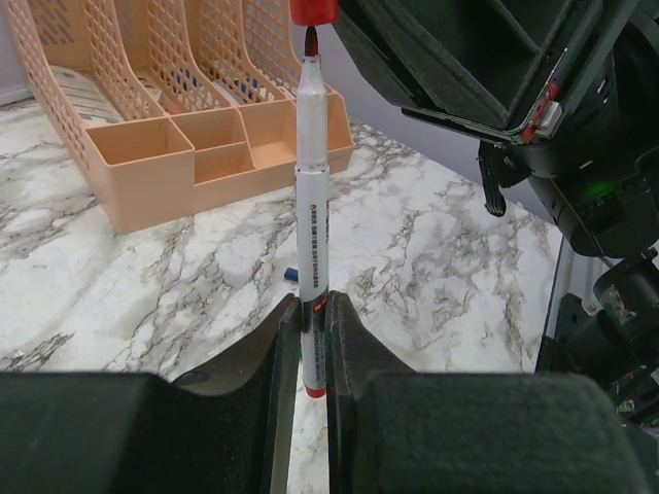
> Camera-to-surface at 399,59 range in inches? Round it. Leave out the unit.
5
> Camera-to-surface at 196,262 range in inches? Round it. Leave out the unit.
16
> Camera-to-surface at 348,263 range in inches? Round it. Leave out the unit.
18
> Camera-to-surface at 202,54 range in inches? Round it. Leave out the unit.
26
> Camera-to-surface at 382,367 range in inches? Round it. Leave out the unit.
3
